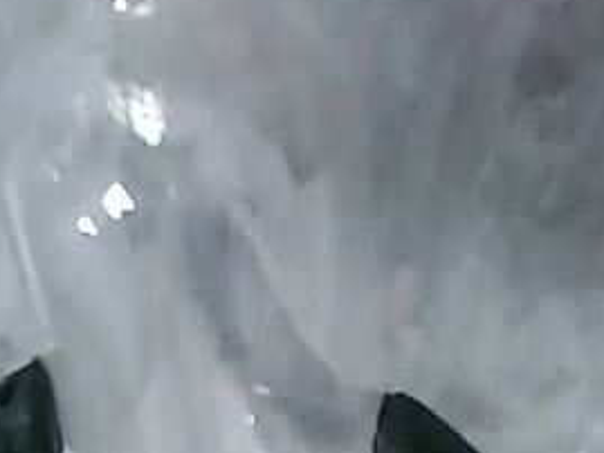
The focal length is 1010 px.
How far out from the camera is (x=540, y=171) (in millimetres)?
139

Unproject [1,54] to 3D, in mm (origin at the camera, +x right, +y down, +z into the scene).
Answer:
(-38, -22, 125)

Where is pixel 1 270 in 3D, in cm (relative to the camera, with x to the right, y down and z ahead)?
(-4.3, 0.6, 14.3)

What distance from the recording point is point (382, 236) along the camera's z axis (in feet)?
0.47

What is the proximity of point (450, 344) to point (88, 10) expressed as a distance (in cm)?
7.3

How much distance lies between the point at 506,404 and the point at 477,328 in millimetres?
16

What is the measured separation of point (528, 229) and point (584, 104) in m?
0.02

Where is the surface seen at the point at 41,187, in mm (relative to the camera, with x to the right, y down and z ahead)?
(-31, -5, 120)

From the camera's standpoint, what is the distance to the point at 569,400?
160 mm

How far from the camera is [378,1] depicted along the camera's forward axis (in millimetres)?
125

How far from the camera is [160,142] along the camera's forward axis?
11.4 centimetres

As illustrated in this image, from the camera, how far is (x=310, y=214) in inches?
5.32

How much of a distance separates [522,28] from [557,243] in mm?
33

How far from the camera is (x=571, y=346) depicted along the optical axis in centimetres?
15.5

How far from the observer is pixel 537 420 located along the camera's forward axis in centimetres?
16.2

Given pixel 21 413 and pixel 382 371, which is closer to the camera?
pixel 21 413

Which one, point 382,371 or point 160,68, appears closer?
point 160,68

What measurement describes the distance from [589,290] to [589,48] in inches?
1.46

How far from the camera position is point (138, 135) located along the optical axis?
0.11 m
